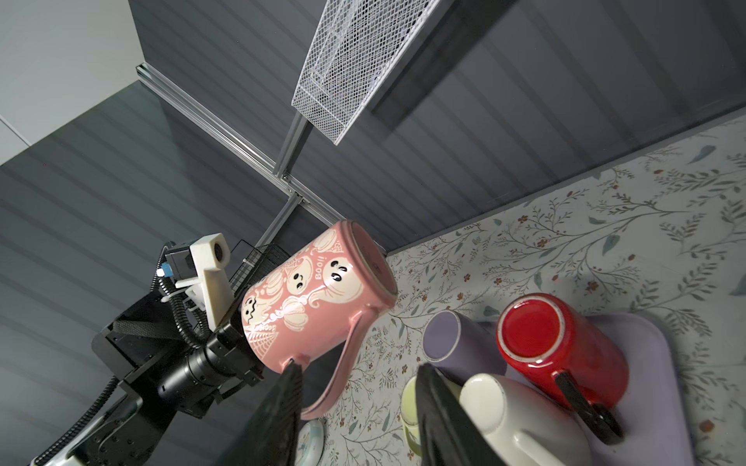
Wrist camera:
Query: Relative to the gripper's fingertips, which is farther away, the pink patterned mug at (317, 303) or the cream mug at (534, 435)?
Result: The cream mug.
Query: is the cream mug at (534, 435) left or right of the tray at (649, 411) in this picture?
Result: Left.
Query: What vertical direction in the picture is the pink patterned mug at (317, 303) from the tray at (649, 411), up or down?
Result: Up.
